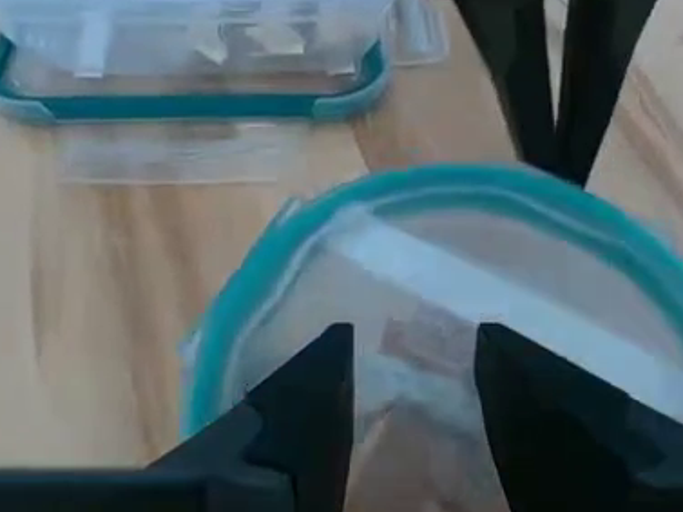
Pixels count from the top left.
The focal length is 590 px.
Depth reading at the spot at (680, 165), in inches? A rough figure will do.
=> 10
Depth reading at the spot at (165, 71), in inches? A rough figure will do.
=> 10
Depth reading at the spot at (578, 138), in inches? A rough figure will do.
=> 6
